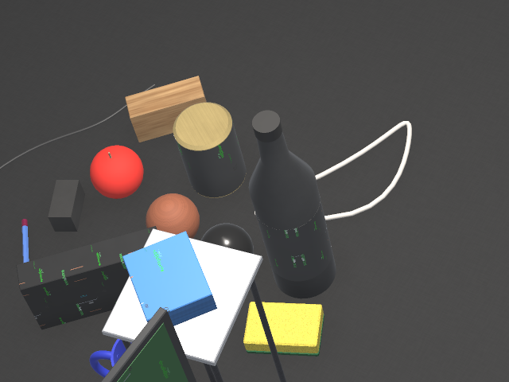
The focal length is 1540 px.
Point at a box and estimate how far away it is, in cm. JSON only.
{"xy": [170, 279], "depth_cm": 150.0}
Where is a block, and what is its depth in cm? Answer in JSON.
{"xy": [66, 205], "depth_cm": 194.9}
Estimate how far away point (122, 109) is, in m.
2.064
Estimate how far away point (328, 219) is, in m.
1.906
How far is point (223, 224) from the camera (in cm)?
186.1
